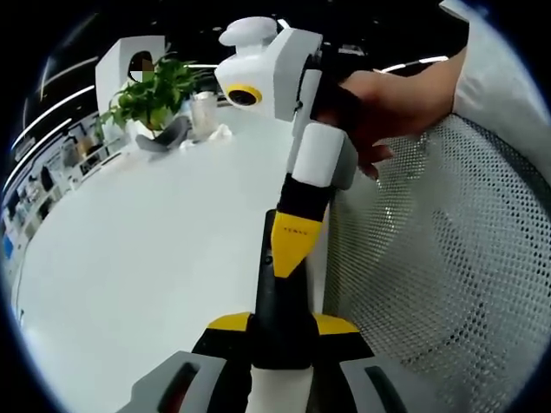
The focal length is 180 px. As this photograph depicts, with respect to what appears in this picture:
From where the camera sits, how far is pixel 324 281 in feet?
0.451

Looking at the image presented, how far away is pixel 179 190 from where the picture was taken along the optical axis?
26.6 cm

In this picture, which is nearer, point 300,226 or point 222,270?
point 300,226

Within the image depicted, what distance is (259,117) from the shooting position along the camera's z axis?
2.256 ft

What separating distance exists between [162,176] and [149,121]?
26.7cm

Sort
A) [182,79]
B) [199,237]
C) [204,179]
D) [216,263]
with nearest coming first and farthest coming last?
[216,263] → [199,237] → [204,179] → [182,79]

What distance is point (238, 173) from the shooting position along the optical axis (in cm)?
29.5

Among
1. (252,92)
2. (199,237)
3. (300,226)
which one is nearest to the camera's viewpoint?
(300,226)

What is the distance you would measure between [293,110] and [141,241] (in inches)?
8.65

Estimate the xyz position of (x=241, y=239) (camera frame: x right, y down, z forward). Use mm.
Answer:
(-34, 33, 181)

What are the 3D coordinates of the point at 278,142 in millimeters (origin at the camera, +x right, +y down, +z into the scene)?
(5, -149, 410)

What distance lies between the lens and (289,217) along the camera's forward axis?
84 millimetres

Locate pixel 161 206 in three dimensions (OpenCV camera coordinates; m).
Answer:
(-0.169, -0.003, 0.235)

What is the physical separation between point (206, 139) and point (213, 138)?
3.7 cm

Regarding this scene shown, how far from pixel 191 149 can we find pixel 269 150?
21.7 cm

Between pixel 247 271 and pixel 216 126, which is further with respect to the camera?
pixel 216 126

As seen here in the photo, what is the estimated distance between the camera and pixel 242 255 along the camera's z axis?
0.164 m

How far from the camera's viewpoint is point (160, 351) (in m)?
0.087

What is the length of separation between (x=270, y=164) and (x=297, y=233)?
0.798 ft

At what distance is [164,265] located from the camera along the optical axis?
155mm

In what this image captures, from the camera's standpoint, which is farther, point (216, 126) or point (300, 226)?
point (216, 126)

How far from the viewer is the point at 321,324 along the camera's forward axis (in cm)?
8.1

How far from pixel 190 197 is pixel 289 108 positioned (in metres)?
0.192
